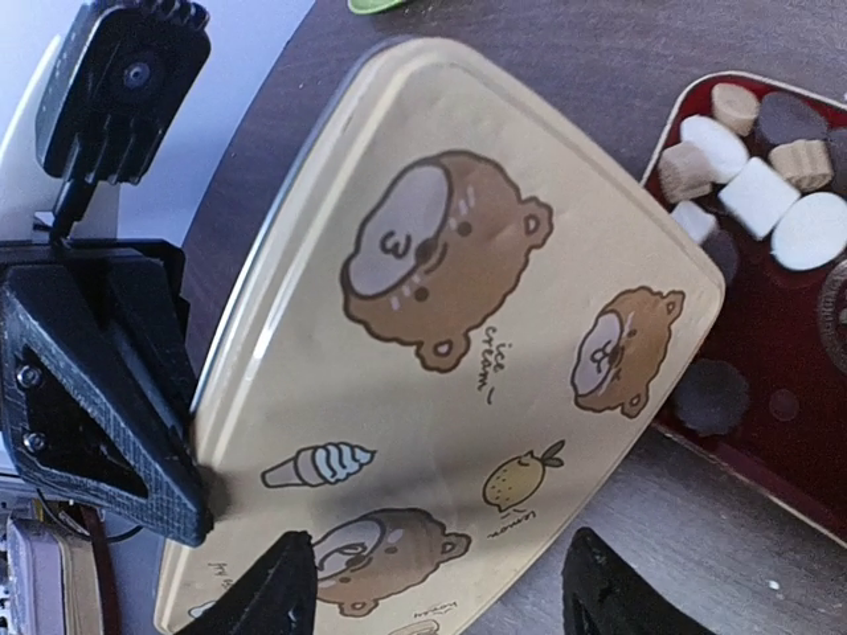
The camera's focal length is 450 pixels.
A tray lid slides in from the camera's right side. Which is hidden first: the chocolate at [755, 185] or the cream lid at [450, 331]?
the chocolate
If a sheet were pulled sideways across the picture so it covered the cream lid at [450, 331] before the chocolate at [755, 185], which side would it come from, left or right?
left
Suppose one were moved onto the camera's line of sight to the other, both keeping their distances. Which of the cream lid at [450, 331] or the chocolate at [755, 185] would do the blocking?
the cream lid
